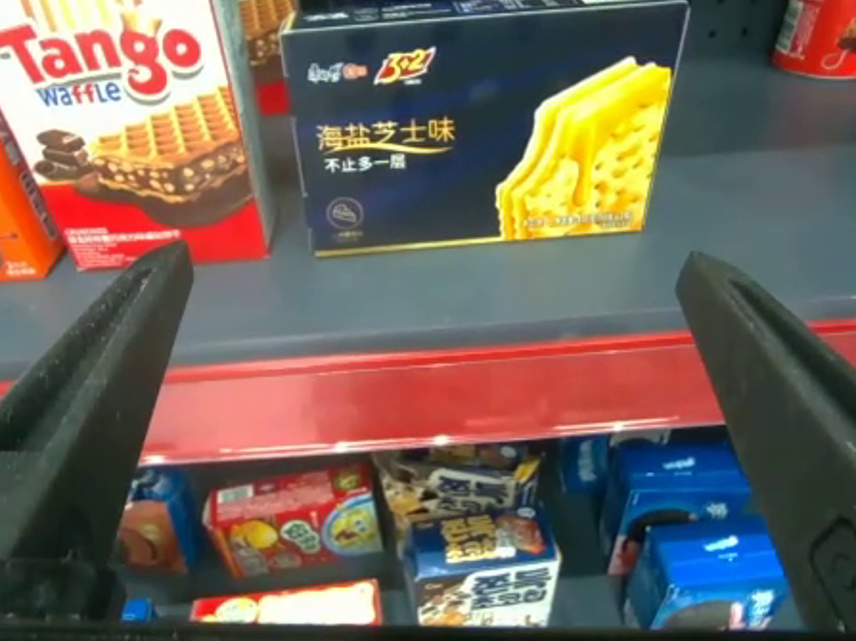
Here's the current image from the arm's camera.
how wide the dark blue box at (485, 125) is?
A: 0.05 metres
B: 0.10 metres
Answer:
B: 0.10 metres
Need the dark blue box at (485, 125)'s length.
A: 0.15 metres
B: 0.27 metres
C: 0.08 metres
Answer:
A: 0.15 metres
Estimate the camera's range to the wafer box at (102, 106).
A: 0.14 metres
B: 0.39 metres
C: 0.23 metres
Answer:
C: 0.23 metres
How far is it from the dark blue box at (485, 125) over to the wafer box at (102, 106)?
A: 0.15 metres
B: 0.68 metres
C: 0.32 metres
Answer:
A: 0.15 metres
